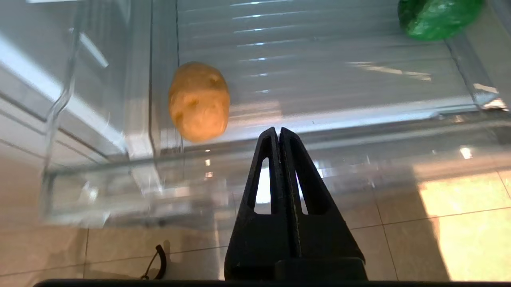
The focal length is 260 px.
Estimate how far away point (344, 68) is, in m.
0.335
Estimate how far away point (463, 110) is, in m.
0.346
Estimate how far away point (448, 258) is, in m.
1.002
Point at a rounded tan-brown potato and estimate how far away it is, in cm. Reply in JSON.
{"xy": [199, 101], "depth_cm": 25.8}
